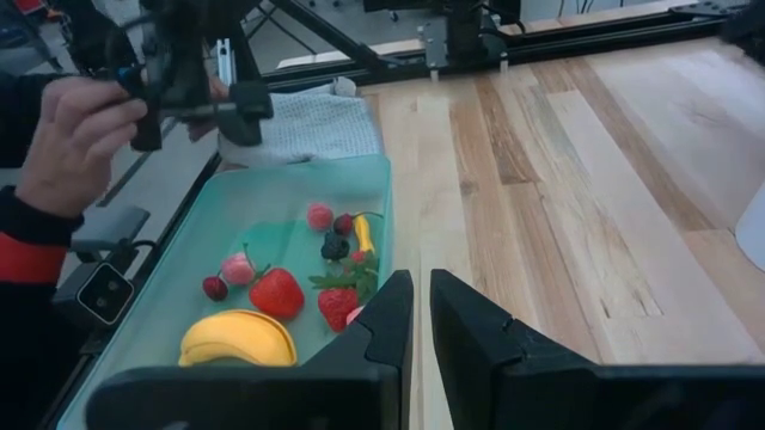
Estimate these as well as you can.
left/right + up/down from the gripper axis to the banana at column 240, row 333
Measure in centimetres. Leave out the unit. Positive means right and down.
[-11.9, 13.0]
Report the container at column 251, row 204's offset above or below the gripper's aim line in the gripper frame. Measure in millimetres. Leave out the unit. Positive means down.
79
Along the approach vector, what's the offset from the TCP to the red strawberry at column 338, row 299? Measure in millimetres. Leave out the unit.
124
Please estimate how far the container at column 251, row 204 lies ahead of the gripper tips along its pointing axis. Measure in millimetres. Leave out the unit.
298
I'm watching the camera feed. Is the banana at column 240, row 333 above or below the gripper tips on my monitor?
below
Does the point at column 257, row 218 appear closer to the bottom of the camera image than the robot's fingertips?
no
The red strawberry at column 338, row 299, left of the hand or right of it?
left
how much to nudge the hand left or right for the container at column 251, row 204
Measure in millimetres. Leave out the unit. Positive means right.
-153
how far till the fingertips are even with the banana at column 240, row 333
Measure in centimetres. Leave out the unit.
14.6
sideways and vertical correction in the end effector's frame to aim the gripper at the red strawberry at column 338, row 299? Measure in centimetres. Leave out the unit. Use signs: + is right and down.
[-4.0, 8.5]
